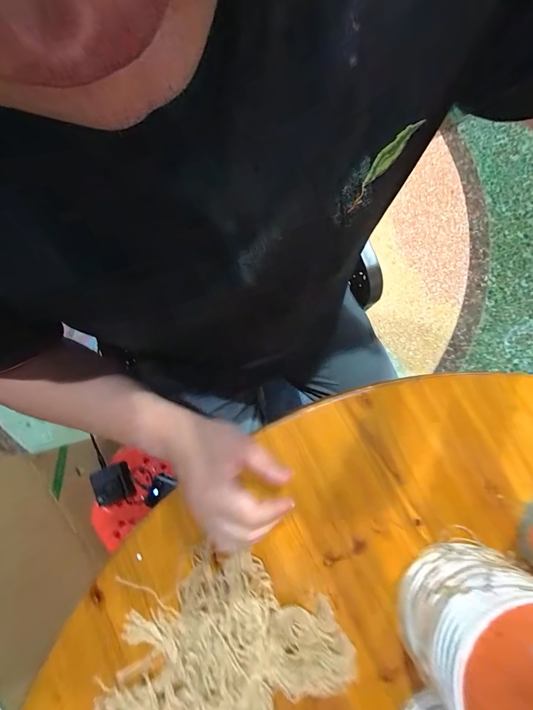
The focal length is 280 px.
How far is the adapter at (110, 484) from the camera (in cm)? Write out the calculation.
Opposite edges: (92, 491), (132, 478)
True size ≈ 9.4 cm
Apparent size = √((132 − 92)² + (491 − 478)²) = 42 px
Distance = focal length × true size / apparent size = 280 × 9.4 / 42 = 62.7 cm
